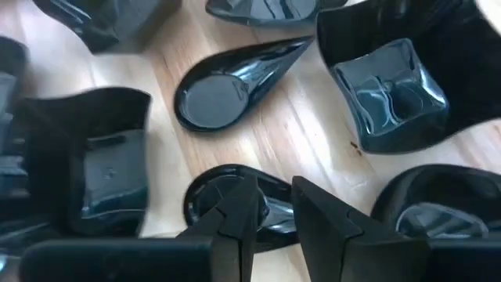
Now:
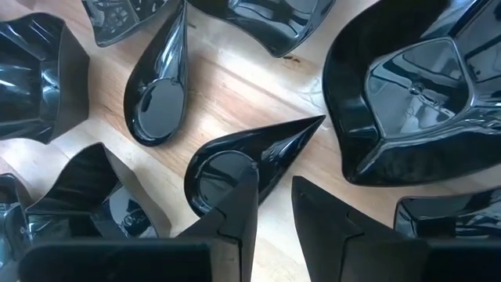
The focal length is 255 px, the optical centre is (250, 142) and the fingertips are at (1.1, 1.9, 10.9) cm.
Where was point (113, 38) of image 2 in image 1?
[220, 11]
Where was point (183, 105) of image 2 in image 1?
[240, 114]
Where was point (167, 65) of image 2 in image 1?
[253, 72]
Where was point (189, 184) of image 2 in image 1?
[196, 187]
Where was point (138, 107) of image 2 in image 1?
[197, 84]
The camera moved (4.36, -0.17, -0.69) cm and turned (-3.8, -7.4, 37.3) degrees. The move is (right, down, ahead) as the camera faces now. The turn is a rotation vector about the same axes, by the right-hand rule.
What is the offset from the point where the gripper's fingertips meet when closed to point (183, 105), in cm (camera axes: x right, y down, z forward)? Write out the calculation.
Same point in image 1: (240, 114)
Lens distortion: small
Without the rotation = (240, 114) rotated by (3.8, 7.4, -37.3) degrees = (250, 99)
Disparity in x = 250 - 183 = 67 px
Pixels from centre = 250 - 250 = 0 px
Depth = (focal length · move right - pixels from centre · move ahead) / disparity = (255 · 4.36 - 0 · (-0.69)) / 67 = (1111.8 - 0) / 67 = 1111.8 / 67 = 16.6 cm
Right of the camera = (x - centre x) · depth / focal length = (183 - 250) · 16.6 / 255 = -4.4 cm
Down from the camera = (y - centre y) · depth / focal length = (105 - 142) · 16.6 / 255 = -2.4 cm
From the fingertips = (right, down, depth) - fingertips = (-4.4, -2.4, 16.6) - (1.1, 1.9, 10.9) = (-5.5, -4.3, 5.7) cm
Would closing now pinch that exact spot? no
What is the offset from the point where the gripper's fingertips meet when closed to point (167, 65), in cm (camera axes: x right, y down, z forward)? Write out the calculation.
Same point in image 1: (253, 72)
Lens distortion: small
Without the rotation = (253, 72) rotated by (3.8, 7.4, -37.3) degrees = (235, 57)
Disparity in x = 235 - 167 = 68 px
Pixels from centre = 235 - 250 = -15 px
Depth = (focal length · move right - pixels from centre · move ahead) / disparity = (255 · 4.36 - (-15) · (-0.69)) / 68 = (1111.8 - 10.35) / 68 = 1101.45 / 68 = 16.2 cm
Right of the camera = (x - centre x) · depth / focal length = (167 - 250) · 16.2 / 255 = -5.3 cm
Down from the camera = (y - centre y) · depth / focal length = (65 - 142) · 16.2 / 255 = -4.9 cm
From the fingertips = (right, down, depth) - fingertips = (-5.3, -4.9, 16.2) - (1.1, 1.9, 10.9) = (-6.4, -6.8, 5.3) cm
Would closing now pinch that exact spot? no
